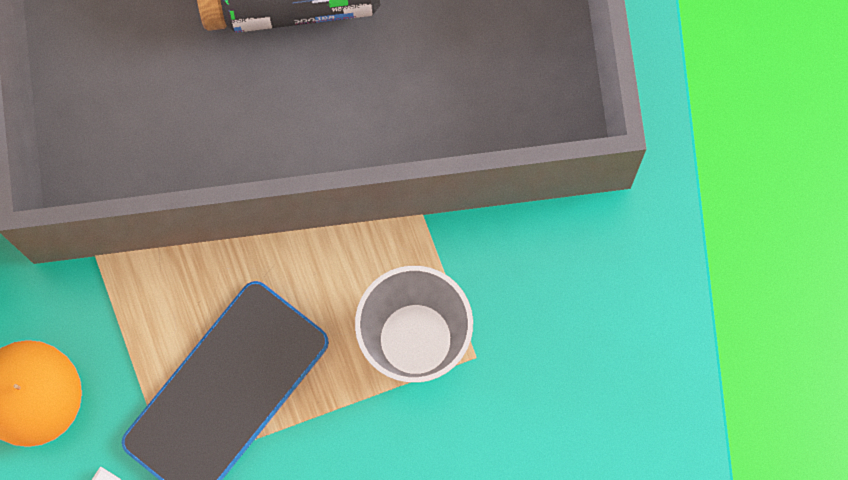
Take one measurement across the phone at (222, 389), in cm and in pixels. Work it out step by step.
Actual span ≈ 6.8 cm
Edge pixels: (185, 359), (265, 424)
Span in pixels = √((265 − 185)² + (424 − 359)²) = 103 px
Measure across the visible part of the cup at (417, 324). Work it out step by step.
Actual span ≈ 7.3 cm
Edge pixels: (355, 324), (472, 324)
Span in pixels = 472 − 355 = 117 px
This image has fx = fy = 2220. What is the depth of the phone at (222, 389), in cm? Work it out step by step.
Depth = focal length × actual span / span in pixels = 2220 × 6.8 / 103 = 146.6 cm
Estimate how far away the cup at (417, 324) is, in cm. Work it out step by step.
Depth = focal length × actual span / span in pixels = 2220 × 7.3 / 117 = 138.5 cm
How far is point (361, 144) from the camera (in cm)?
148.2
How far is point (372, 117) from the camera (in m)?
1.485
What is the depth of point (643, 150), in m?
1.362
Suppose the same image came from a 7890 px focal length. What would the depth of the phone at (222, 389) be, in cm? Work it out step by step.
Depth = focal length × actual span / span in pixels = 7890 × 6.8 / 103 = 520.9 cm
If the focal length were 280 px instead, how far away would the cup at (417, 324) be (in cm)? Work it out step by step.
Depth = focal length × actual span / span in pixels = 280 × 7.3 / 117 = 17.5 cm
